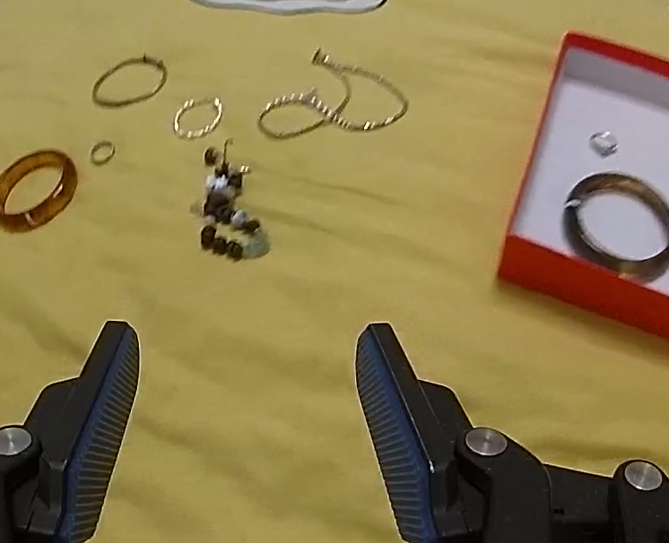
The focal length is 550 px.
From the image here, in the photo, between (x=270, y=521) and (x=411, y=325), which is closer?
(x=270, y=521)

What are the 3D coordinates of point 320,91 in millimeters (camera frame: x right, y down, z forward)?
(-9, -133, 398)

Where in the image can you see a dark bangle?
[620,226]

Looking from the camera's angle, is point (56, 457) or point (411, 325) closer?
point (56, 457)

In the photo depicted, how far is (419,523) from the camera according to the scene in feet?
0.251

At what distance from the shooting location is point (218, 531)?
0.757 feet

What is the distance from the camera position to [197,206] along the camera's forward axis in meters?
0.348

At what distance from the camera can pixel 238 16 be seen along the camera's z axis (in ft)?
1.576

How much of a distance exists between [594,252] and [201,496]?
243 millimetres

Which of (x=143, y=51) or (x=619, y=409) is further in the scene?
(x=143, y=51)

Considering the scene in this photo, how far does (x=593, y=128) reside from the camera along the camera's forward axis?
0.350 meters

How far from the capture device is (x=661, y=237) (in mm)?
296

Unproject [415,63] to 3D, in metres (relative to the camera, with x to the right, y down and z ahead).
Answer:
(0.067, -0.159, 0.407)

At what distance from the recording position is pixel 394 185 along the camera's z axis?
1.112 ft

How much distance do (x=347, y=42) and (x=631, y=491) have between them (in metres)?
0.427

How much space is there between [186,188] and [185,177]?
11mm

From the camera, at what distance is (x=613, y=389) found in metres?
0.249

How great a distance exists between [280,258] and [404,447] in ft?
0.781
